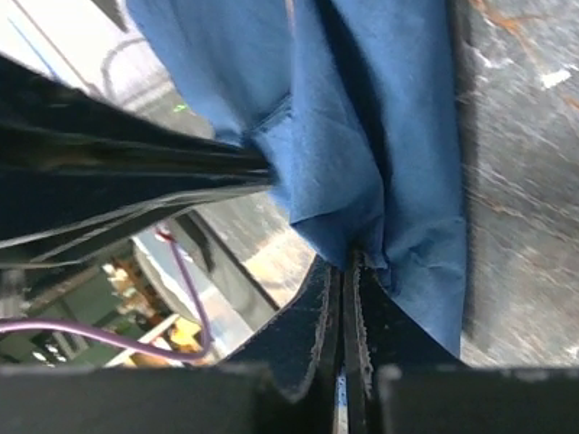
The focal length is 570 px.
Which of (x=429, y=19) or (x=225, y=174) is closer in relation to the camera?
(x=429, y=19)

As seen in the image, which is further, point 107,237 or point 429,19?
point 107,237

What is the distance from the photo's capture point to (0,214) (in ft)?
0.461

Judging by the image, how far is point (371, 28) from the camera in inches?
3.89

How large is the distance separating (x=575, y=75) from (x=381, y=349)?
51 millimetres

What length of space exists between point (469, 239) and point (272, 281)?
0.216m

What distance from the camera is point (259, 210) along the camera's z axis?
27.2 centimetres

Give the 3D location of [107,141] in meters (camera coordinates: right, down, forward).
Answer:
(-0.051, -0.022, 0.166)

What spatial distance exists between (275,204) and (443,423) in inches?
8.47

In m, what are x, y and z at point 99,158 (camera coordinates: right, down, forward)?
(-0.054, -0.017, 0.169)

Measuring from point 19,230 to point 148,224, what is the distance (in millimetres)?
68

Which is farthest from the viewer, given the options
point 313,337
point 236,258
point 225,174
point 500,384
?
point 236,258

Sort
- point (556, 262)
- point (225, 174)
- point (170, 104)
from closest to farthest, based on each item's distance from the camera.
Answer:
point (556, 262) → point (225, 174) → point (170, 104)

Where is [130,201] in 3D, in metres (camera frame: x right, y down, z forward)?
(-0.045, -0.005, 0.169)

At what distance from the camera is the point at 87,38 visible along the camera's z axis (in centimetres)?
35.9

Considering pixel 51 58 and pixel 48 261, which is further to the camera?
pixel 51 58

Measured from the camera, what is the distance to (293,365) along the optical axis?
7.8cm

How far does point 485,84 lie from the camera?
0.098 m

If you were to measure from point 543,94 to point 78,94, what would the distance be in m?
0.125

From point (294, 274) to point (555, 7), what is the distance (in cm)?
22.7

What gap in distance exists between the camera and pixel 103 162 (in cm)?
17.0

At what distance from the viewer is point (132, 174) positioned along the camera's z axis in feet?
0.559

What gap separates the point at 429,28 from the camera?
9.2cm
